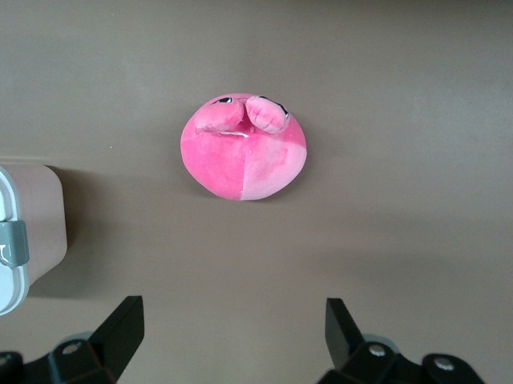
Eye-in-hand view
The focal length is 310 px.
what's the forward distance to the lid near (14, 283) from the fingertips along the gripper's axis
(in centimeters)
26.8 centimeters more.
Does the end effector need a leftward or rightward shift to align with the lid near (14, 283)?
It's left for the lid near (14, 283).
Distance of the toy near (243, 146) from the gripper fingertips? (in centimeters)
Looks like 26.8 centimeters.
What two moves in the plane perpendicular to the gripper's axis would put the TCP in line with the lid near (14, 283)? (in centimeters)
The gripper should go 33.5 centimeters left and 10.1 centimeters down.
